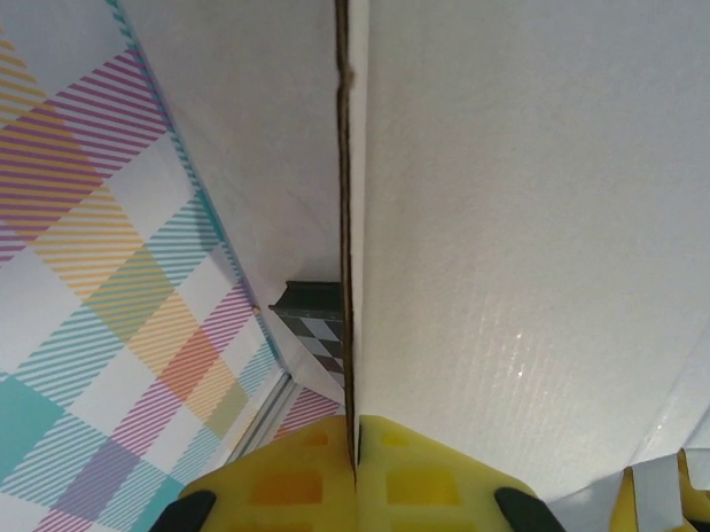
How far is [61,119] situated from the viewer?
0.369 metres

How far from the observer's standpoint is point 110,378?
1.675ft

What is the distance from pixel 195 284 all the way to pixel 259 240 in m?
0.129

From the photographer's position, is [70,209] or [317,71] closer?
[317,71]

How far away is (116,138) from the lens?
419mm

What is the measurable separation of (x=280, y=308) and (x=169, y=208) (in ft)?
0.566

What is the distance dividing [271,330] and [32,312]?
395mm

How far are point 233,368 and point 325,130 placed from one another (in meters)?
0.515

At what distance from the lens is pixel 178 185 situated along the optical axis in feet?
1.661

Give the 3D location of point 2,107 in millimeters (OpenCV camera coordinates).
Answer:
(-263, -119, 329)

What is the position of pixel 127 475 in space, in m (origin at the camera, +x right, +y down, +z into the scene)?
(-0.305, 0.281, 0.590)

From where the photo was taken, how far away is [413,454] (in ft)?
0.243

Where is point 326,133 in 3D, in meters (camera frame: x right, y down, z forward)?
(-0.022, -0.103, 0.352)

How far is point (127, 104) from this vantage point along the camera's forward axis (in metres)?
0.419

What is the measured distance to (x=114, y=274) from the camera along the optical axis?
0.468 meters

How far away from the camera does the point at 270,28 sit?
303 mm

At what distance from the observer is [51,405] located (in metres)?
0.450

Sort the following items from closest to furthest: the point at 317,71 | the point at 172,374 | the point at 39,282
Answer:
the point at 317,71 < the point at 39,282 < the point at 172,374

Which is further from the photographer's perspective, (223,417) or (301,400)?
(301,400)

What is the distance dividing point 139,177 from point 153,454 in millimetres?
401

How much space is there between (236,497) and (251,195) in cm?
42.5

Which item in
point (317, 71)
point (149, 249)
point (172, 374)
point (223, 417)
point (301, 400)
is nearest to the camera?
point (317, 71)

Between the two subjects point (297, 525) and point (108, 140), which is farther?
point (108, 140)
